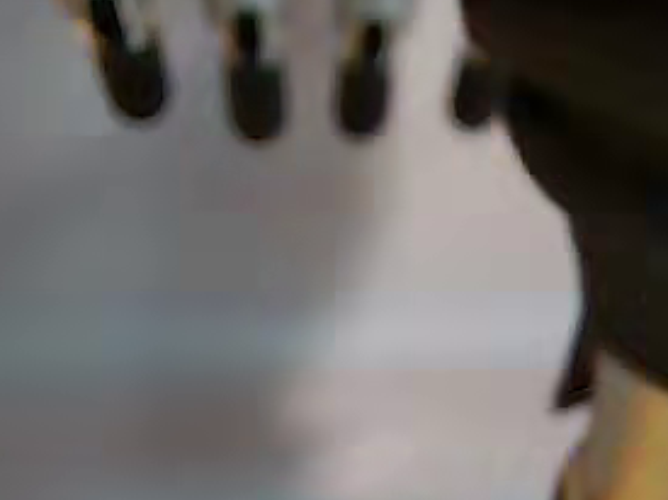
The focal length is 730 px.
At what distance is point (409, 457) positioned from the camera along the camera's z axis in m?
0.561

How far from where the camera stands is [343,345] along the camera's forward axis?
1.851 feet

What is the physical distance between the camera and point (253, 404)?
0.559m

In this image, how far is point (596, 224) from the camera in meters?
0.096

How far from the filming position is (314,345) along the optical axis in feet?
1.848

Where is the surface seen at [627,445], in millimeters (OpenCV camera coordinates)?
(42, 28, 109)

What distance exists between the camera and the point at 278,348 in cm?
56.2

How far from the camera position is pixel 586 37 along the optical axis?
8.2 cm

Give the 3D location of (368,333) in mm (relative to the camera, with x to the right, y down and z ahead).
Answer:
(26, 65, 566)

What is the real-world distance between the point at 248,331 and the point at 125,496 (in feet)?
0.519

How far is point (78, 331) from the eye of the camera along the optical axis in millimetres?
554

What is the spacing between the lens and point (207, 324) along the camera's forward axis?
0.561 meters

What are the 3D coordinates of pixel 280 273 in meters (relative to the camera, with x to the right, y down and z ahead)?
(-0.042, 0.018, 0.566)
